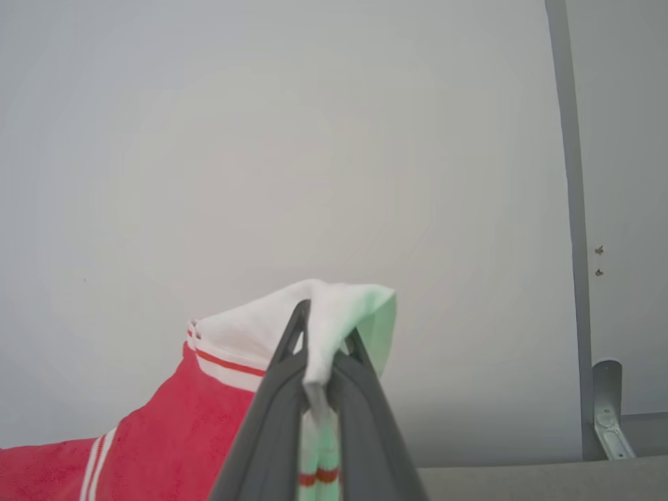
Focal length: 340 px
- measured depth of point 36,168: 51 cm
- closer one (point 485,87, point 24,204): point 485,87
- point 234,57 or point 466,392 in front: point 234,57
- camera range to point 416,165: 45 cm
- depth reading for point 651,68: 39 cm
